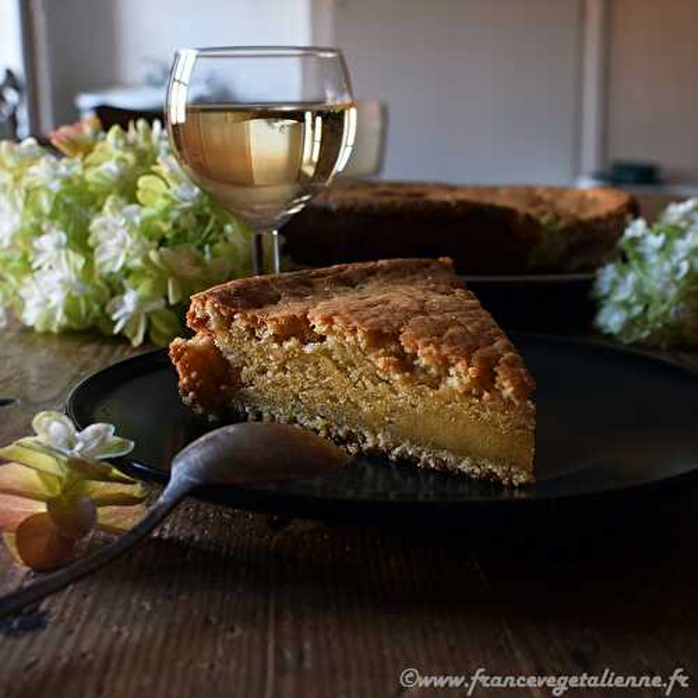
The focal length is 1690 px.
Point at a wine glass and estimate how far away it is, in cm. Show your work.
Pixel: (261, 130)
Opposite edges: (244, 46), (278, 270)
Size in the image = √((278 - 244)² + (270 - 46)²) = 227 px
Real size ≈ 8.1 cm
Depth = focal length × real size / size in the image = 1690 × 8.1 / 227 = 60.3 cm
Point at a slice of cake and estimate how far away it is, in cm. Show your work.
Pixel: (366, 363)
Opposite edges: (187, 321), (533, 408)
Size in the image = √((533 - 187)² + (408 - 321)²) = 357 px
Real size ≈ 11.0 cm
Depth = focal length × real size / size in the image = 1690 × 11.0 / 357 = 52.1 cm
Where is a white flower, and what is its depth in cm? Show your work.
Pixel: (78, 440)
Opposite edges: (32, 426), (130, 450)
Size in the image = √((130 - 32)² + (450 - 426)²) = 101 px
Real size ≈ 2.9 cm
Depth = focal length × real size / size in the image = 1690 × 2.9 / 101 = 48.5 cm
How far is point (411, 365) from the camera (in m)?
0.507
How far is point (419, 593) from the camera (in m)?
0.445
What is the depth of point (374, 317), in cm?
52.1
